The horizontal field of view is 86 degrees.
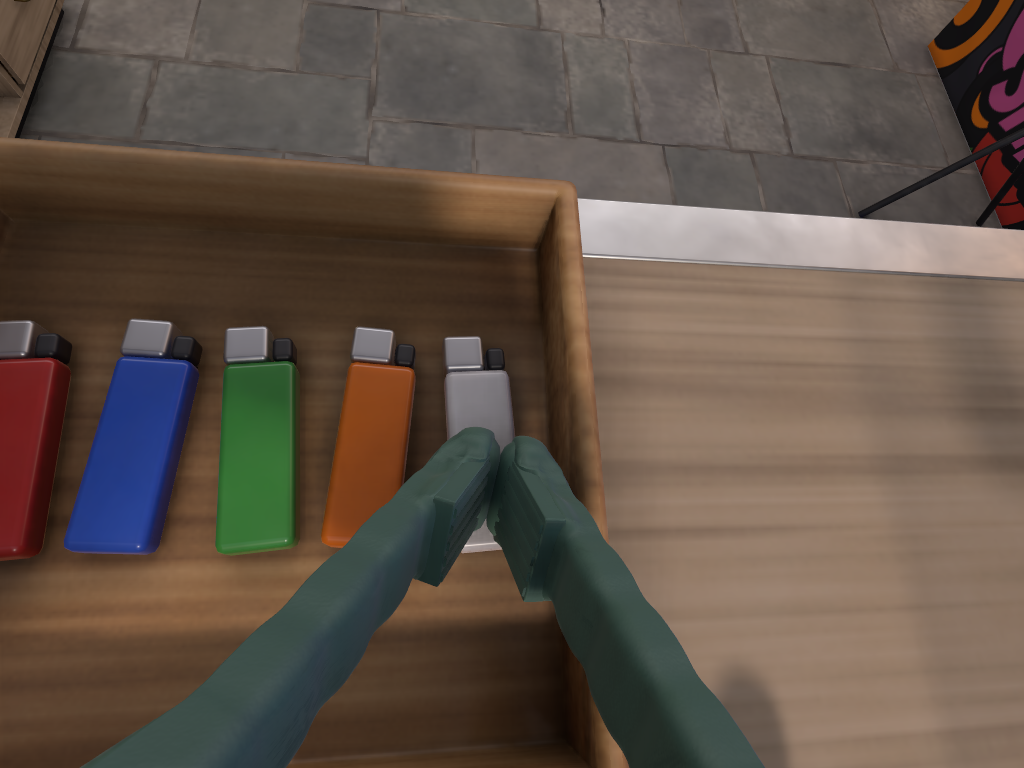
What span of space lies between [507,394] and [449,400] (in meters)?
0.021

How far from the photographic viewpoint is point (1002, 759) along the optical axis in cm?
19.9

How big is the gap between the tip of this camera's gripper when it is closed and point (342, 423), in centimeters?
5.6

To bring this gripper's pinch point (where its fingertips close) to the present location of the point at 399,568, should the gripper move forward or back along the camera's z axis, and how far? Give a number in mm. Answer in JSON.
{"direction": "back", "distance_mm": 58}

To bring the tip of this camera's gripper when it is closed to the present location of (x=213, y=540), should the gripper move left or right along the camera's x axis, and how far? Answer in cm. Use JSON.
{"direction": "left", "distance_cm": 9.2}

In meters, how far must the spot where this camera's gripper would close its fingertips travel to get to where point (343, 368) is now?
0.075

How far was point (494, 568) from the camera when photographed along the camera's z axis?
0.620 ft

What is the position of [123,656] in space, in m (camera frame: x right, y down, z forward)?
(-0.117, 0.082, 0.165)

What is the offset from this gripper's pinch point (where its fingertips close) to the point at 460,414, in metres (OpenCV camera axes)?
(-0.012, -0.018, 0.020)

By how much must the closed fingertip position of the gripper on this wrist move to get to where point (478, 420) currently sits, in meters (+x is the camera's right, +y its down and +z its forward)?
(-0.006, -0.016, 0.020)

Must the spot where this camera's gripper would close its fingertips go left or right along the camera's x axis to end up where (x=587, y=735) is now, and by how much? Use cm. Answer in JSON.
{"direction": "right", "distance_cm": 2.7}

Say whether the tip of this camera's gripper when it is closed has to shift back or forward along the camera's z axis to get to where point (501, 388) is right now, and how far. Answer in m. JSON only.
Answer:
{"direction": "forward", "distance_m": 0.025}

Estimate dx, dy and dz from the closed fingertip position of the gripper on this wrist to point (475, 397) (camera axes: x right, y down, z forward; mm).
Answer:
(-7, -24, 23)

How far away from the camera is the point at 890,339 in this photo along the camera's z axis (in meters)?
0.258

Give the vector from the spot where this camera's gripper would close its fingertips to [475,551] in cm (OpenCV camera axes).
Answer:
(-0.6, 2.7, 1.0)

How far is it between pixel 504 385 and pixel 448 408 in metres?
0.022

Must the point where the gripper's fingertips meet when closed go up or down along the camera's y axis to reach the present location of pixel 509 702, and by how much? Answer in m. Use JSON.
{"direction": "down", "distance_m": 0.073}

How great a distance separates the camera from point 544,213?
21.4 centimetres

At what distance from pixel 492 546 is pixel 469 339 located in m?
0.075

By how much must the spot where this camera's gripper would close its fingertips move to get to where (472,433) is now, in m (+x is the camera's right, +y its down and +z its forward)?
(-0.006, -0.015, -0.016)
